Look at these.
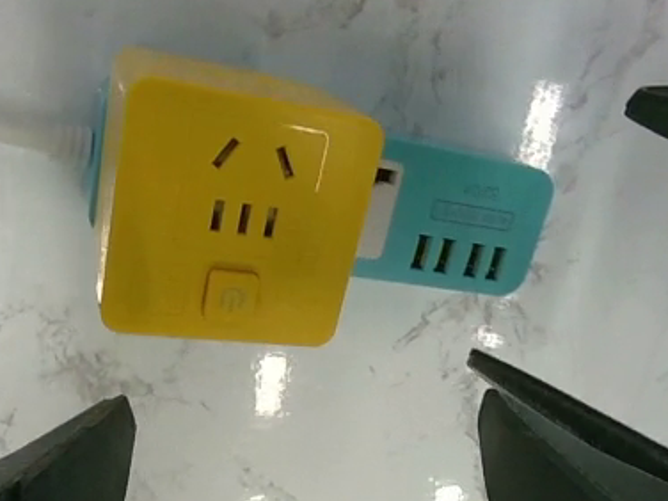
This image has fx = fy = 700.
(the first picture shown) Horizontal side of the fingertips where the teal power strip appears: right
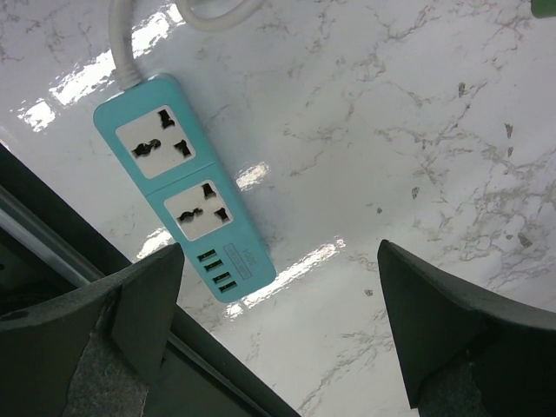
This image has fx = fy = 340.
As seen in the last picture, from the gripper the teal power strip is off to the left.
